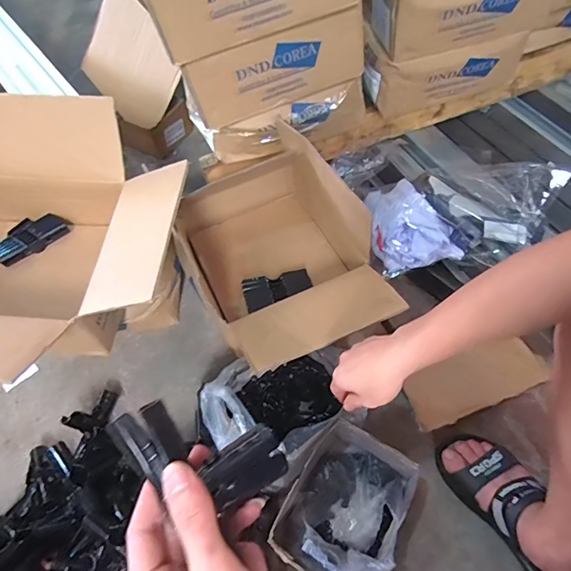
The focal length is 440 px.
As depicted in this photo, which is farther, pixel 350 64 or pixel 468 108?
pixel 468 108

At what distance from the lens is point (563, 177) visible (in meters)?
0.786

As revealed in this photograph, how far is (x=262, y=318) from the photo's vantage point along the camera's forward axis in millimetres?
729

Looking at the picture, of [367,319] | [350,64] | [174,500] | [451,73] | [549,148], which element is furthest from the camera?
[549,148]

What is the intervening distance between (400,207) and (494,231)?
18.1 centimetres

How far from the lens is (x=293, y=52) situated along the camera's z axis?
2.389ft

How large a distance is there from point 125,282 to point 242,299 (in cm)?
26.8

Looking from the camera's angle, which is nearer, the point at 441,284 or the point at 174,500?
the point at 174,500

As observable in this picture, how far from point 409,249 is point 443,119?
40.9cm

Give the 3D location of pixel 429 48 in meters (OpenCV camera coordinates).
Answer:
(0.265, -0.435, 0.811)

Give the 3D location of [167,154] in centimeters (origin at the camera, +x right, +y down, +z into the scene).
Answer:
(-31.2, -34.5, 116.5)

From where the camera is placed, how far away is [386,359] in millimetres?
493

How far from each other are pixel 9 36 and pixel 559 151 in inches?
55.35

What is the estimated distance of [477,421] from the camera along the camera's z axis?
0.747 m

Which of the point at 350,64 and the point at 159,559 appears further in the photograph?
the point at 350,64

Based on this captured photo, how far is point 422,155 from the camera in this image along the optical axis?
3.284ft

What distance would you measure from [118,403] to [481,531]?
64.7 centimetres

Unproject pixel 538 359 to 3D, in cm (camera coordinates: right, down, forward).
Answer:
(45.5, 13.3, 79.4)

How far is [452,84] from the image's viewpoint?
911mm

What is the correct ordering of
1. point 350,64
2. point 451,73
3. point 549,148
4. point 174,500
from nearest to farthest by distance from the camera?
point 174,500 → point 350,64 → point 451,73 → point 549,148

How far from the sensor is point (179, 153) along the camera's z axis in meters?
1.185

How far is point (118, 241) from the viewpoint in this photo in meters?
0.701

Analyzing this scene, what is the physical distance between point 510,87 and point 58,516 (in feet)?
4.101
